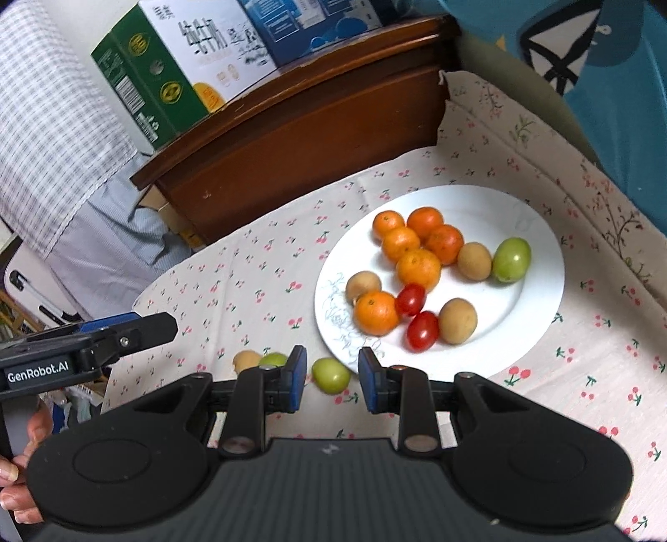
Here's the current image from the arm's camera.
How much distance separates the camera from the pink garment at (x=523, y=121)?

This photo doesn't show any pink garment.

is there a green fruit here
Yes or no?

Yes.

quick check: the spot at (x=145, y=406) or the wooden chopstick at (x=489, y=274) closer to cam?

I can't answer that: there isn't a wooden chopstick in the photo.

Point to a white plate, then give the depth in inches.

(x=538, y=317), 6.6 inches

I want the one farther from the camera, the spot at (x=423, y=410) or the spot at (x=322, y=173).

The spot at (x=322, y=173).

